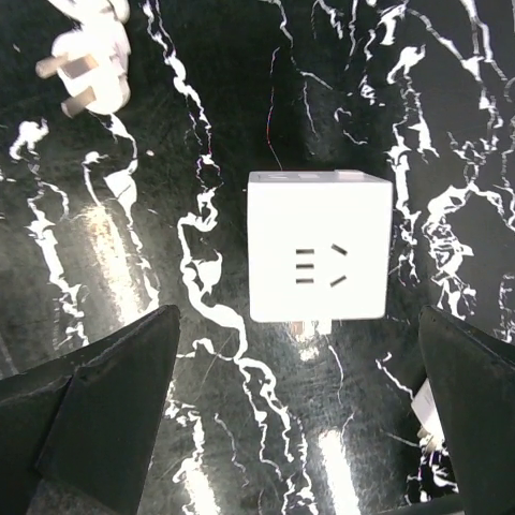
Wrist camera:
Q: Taking the plug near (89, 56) as the reference point, is the white cube adapter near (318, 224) to the right or to the left in the picture?
A. left
B. right
A: B.
Q: Is a 200 millimeters forward movement of the gripper going to overshoot the plug with the fingertips?
A. No
B. Yes
A: B.
Q: If the robot picked up the plug, which way would it have to carry it in the image to reach the white cube adapter, down or up?
A. up
B. down
A: B.
